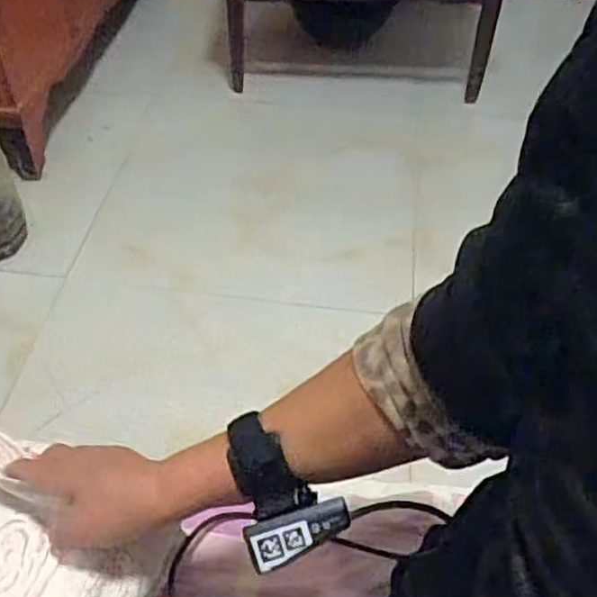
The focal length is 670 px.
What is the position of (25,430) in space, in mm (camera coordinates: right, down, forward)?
(-519, 252, 1234)

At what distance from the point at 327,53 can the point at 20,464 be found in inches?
74.66

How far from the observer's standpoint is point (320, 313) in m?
1.43

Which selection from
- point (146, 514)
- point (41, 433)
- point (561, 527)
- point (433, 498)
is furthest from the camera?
point (41, 433)

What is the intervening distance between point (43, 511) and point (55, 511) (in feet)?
0.04

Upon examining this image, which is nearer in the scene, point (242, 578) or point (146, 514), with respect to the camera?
point (146, 514)

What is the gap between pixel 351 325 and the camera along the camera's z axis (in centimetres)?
141.0

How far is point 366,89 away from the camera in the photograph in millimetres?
2141

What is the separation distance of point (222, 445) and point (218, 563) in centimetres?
17.8

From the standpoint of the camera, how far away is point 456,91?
2334 millimetres

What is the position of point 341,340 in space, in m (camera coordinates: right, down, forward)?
(0.085, 0.087, 1.401)

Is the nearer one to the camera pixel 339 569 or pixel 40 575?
pixel 40 575

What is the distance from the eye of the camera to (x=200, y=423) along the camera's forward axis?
52.97 inches

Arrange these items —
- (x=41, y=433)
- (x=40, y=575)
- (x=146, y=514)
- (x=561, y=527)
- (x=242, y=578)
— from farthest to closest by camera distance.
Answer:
(x=41, y=433)
(x=242, y=578)
(x=40, y=575)
(x=146, y=514)
(x=561, y=527)

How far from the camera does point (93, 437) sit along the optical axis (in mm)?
1277

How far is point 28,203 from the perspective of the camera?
1.62 m

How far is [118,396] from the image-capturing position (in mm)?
1310

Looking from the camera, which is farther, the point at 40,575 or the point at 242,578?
the point at 242,578

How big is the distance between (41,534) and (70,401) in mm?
812

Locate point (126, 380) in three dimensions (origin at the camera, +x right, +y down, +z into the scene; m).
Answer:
(-0.346, 0.164, 1.321)

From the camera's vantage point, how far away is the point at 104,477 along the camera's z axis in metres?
0.46

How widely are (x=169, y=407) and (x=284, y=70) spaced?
133.4cm

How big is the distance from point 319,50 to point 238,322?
1.12 metres
